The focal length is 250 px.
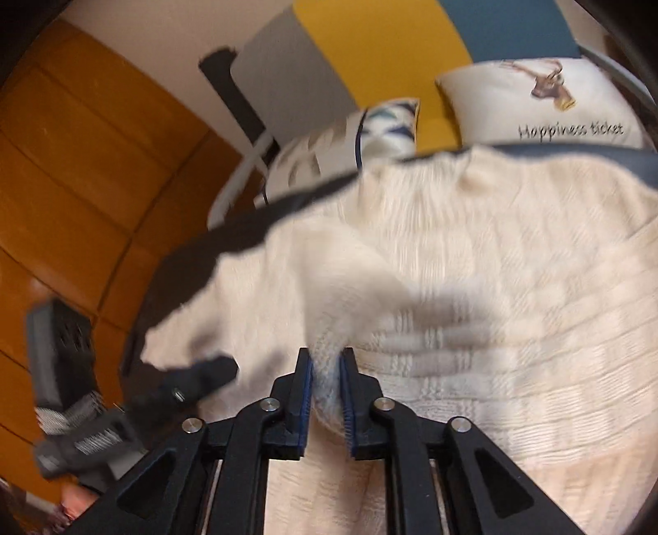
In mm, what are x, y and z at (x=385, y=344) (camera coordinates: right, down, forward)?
(37, 36, 144)

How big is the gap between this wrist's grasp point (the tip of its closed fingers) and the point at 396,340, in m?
0.043

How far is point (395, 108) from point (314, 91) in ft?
0.960

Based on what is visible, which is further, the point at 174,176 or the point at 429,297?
the point at 174,176

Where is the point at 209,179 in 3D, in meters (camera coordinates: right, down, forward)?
(-0.660, -0.612, 1.275)

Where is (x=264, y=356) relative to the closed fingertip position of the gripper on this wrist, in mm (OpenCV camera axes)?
(-51, 24, 74)

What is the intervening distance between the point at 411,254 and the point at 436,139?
0.552 meters

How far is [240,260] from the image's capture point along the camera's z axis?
0.973 feet

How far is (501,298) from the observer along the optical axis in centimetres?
11.3

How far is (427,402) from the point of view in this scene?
113 millimetres

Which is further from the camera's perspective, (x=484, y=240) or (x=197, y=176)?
(x=197, y=176)

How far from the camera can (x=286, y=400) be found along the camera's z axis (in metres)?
0.083

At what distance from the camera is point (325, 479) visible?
11.8cm

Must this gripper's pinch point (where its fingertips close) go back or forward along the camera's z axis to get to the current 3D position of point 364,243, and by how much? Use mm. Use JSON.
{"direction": "forward", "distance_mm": 67}

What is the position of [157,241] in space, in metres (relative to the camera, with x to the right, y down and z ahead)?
(-0.797, -0.205, 1.012)

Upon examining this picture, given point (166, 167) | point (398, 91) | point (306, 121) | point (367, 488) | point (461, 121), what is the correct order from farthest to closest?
1. point (166, 167)
2. point (306, 121)
3. point (398, 91)
4. point (461, 121)
5. point (367, 488)

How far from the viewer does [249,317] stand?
0.242 meters

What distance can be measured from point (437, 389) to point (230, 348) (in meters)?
0.196

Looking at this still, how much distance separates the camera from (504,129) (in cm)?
31.6

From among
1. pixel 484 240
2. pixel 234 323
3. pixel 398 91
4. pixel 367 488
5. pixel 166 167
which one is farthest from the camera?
pixel 166 167

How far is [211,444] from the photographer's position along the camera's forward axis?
61 millimetres

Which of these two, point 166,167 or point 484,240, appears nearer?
point 484,240

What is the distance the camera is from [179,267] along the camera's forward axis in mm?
574

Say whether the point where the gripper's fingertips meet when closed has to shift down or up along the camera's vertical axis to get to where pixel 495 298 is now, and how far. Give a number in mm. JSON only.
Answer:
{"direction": "up", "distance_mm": 29}

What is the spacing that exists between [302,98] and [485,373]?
0.894 metres

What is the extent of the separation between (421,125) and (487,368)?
0.730 meters

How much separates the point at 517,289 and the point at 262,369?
0.191 m
